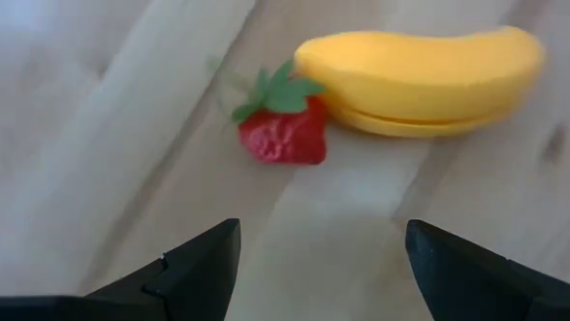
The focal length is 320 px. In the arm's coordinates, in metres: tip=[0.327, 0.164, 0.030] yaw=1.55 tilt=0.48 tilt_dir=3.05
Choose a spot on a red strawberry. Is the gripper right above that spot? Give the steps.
Red strawberry: at (279, 119)
Where the gripper would land: (319, 230)
Offset right in the image ≈ -0.016 m
Offset up in the image ≈ 0.037 m
Image right, in the arm's axes = (cos(yaw), sin(yaw)) = (cos(1.55), sin(1.55)) = (0.021, 1.000)
Image up, in the arm's axes = (-sin(yaw), cos(yaw)) = (-1.000, 0.021)
Move = offset right × image right + offset up × image up = -0.016 × (0.021, 1.000) + 0.037 × (-1.000, 0.021) = (-0.037, -0.015) m
Target = tip + move = (0.327, 0.164) + (-0.037, -0.015) = (0.290, 0.149) m
Distance to move = √((-0.037)² + (-0.015)²) = 0.040 m
Lined up (within 0.02 m)? 0.040 ≥ 0.02, so no
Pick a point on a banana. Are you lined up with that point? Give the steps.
Banana: at (415, 86)
Where the gripper would land: (319, 230)
Offset right in the image ≈ 0.029 m
Offset up in the image ≈ 0.049 m
Image right, in the arm's axes = (cos(yaw), sin(yaw)) = (cos(1.55), sin(1.55)) = (0.021, 1.000)
Image up, in the arm's axes = (-sin(yaw), cos(yaw)) = (-1.000, 0.021)
Move = offset right × image right + offset up × image up = 0.029 × (0.021, 1.000) + 0.049 × (-1.000, 0.021) = (-0.048, 0.030) m
Target = tip + move = (0.327, 0.164) + (-0.048, 0.030) = (0.279, 0.194) m
Distance to move = √((-0.048)² + 0.030²) = 0.057 m
Lined up (within 0.02 m)? 0.057 ≥ 0.02, so no
